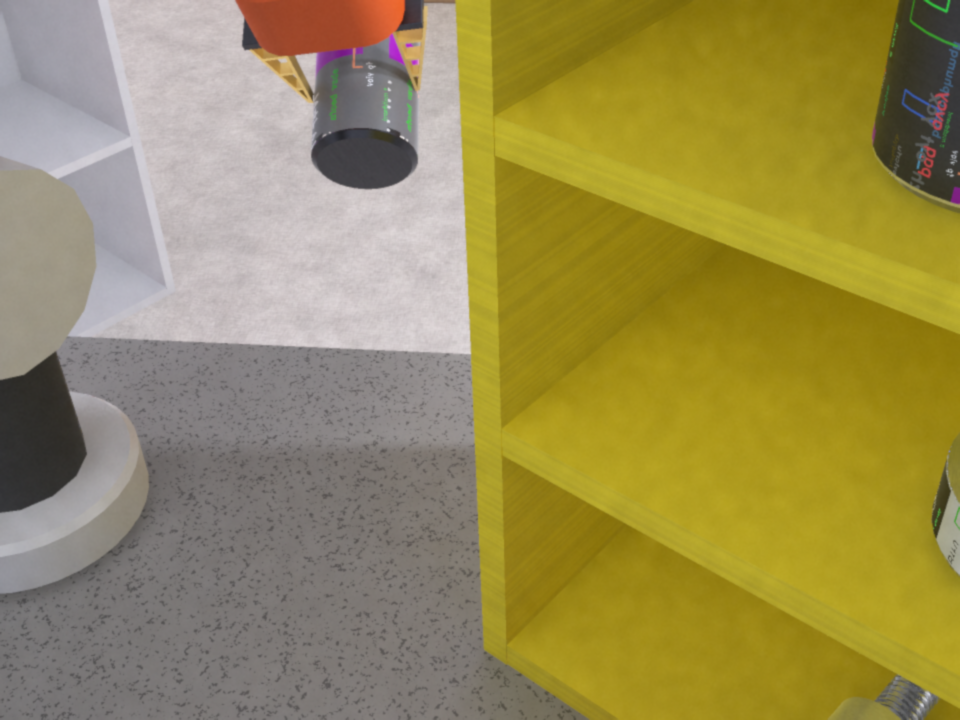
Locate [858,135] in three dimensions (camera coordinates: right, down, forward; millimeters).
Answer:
(120, -71, 373)

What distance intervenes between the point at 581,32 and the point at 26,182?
266mm

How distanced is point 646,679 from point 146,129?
6.741 ft

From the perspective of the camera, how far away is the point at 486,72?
38.2cm

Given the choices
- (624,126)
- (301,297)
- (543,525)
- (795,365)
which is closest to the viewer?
(624,126)

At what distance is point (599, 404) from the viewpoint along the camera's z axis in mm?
487

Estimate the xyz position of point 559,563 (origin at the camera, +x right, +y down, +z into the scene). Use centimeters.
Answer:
(3.9, 9.9, 57.4)

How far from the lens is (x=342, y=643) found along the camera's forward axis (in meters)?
0.59

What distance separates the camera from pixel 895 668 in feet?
1.30

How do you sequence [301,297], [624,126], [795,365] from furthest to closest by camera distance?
1. [301,297]
2. [795,365]
3. [624,126]

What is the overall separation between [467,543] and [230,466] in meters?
0.15

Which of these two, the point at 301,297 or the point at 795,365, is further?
the point at 301,297

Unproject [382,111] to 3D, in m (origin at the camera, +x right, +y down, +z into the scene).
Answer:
(-0.066, -0.167, 0.792)

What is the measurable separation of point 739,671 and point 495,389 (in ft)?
0.64

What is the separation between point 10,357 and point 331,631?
0.20 m

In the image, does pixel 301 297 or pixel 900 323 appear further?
pixel 301 297

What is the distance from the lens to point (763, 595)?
16.62 inches

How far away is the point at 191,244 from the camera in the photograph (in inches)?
79.64

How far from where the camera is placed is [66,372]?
0.76m

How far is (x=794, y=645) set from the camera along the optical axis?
55.9cm

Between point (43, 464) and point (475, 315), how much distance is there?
0.935 feet

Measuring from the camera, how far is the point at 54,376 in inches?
23.84
